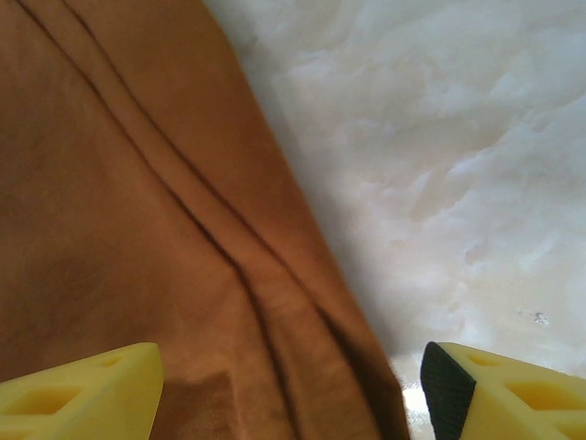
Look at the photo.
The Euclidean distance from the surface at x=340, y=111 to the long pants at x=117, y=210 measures 5.1 inches.
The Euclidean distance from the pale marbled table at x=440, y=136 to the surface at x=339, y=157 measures 1.8 inches.
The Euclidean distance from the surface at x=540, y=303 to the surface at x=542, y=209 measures 1.5 inches.
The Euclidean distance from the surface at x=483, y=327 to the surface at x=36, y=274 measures 9.5 inches.
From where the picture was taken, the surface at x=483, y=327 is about 6.1 inches away.
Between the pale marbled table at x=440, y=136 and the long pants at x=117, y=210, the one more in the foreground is the pale marbled table.
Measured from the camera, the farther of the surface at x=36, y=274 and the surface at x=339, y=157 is the surface at x=36, y=274.
